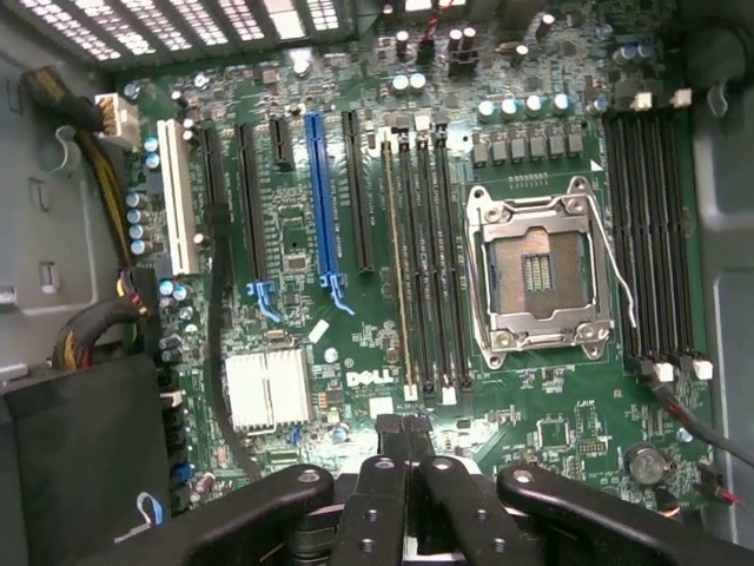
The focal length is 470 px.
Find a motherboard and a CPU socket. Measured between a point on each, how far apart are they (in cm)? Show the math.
Motherboard: pixel (464, 230), depth ~ 26.2 cm
CPU socket: pixel (537, 265), depth ~ 26.0 cm
Offset in the image plane ~ 4.5 cm
Depth offset = 26.2 - 26.0 = 0.2 cm
Distance = sqrt(offset in the image plane**2 + depth offset**2) = sqrt(4.5**2 + 0.2**2) = 4.5 cm
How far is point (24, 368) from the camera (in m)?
0.193
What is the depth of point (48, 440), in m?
0.172
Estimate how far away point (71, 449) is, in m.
0.183
